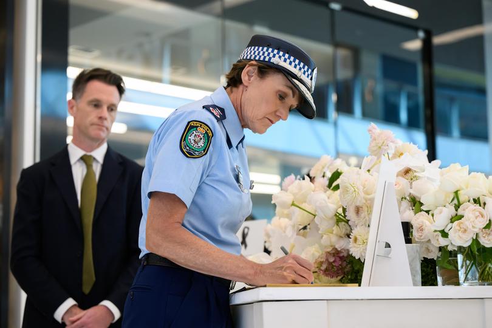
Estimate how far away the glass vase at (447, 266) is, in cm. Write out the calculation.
Endpoints: (445, 248), (447, 285)
Real span ≈ 8.9 cm
Span in the image = √((447 − 445)² + (285 − 248)²) = 37 px
Focal length ≈ 1600 px
Distance from the camera = focal length × real span ÷ span in the image = 1600 × 8.9 ÷ 37 = 384.9 cm
